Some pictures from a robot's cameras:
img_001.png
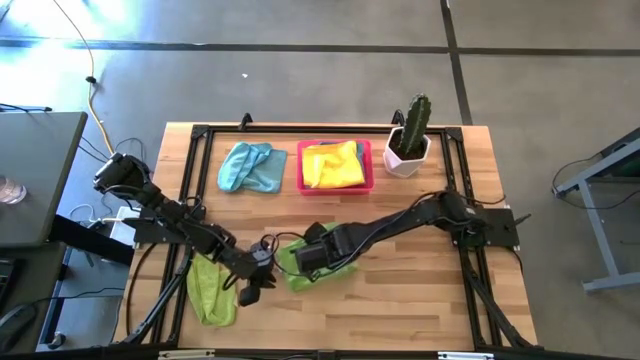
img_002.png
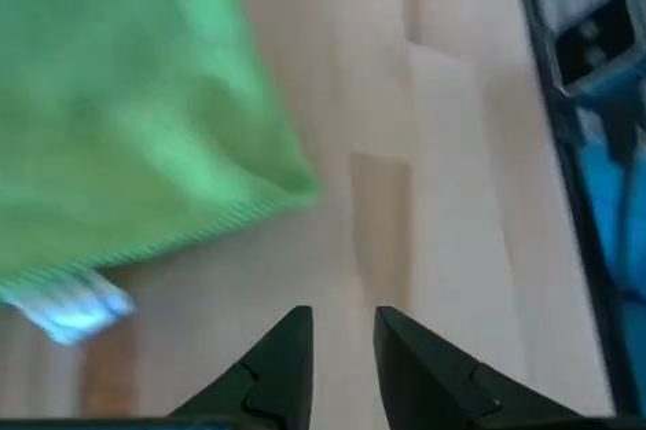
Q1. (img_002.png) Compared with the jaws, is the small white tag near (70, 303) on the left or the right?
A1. left

